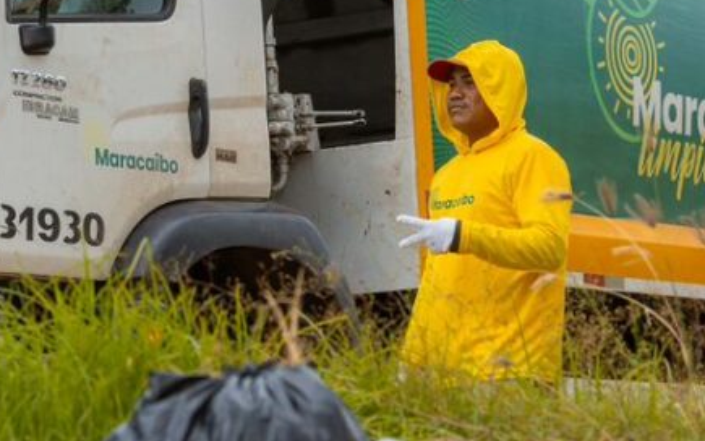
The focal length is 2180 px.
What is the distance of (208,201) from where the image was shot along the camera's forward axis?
670cm

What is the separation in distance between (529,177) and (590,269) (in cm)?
153

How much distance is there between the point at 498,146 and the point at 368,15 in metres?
1.18

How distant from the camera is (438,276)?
6.73 m

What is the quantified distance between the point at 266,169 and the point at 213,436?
9.51 ft

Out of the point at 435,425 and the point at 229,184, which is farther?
the point at 229,184

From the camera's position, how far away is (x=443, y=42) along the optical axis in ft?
25.1

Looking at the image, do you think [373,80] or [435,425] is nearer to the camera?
[435,425]

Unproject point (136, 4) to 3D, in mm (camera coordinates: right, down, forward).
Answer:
(-657, -661, 6608)

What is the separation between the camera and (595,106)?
338 inches

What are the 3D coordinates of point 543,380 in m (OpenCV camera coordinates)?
(0.54, 0.45, 6.28)

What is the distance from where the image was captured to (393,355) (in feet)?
20.0

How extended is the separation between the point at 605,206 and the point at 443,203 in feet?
5.50

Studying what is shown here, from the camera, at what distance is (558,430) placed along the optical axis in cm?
579

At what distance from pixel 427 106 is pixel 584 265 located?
3.42 ft

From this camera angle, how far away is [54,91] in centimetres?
624

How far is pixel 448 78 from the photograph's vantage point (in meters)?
7.07

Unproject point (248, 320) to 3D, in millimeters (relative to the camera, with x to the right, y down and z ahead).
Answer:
(-314, 302, 6583)

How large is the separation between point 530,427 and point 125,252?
1377mm

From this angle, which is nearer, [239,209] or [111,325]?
[111,325]

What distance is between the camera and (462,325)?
666 centimetres
